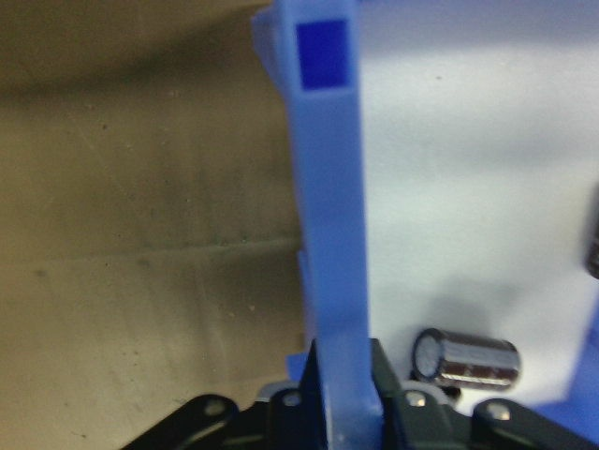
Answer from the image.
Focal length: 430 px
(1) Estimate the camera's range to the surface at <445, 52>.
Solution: 0.226 meters.
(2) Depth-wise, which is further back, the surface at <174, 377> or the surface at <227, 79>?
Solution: The surface at <174, 377>.
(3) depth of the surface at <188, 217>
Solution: 0.252 meters.
